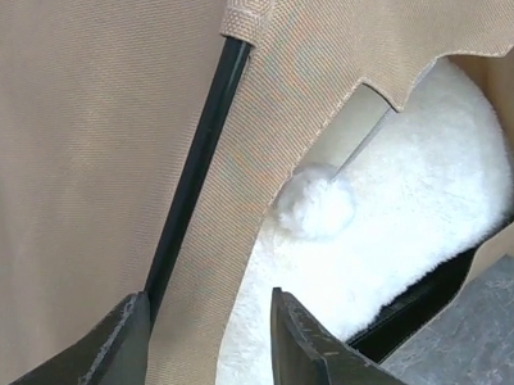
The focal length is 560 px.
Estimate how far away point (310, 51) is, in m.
0.135
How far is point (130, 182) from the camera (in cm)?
16.7
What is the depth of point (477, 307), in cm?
43.6
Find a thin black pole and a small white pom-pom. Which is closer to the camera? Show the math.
Thin black pole: pixel (236, 49), depth ≈ 12.5 cm
Small white pom-pom: pixel (314, 202), depth ≈ 29.1 cm
Comparison: 12.5 < 29.1
Answer: thin black pole
